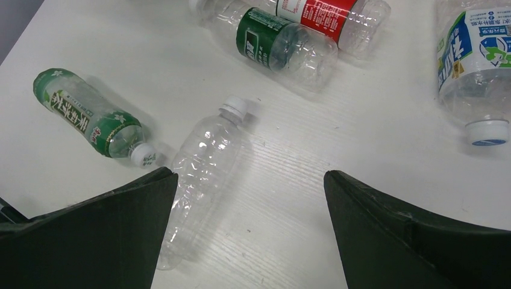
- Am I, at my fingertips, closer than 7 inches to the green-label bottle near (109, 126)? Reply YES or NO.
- NO.
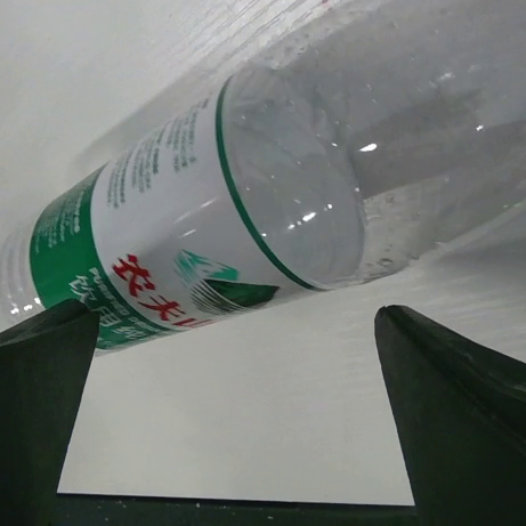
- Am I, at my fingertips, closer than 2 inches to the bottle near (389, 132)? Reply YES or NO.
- NO.
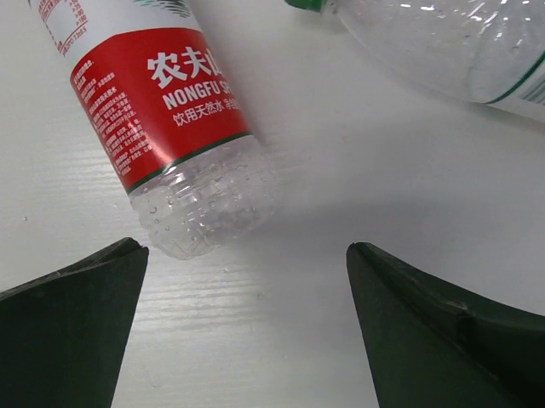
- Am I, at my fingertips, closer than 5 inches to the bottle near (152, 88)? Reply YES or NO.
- YES.
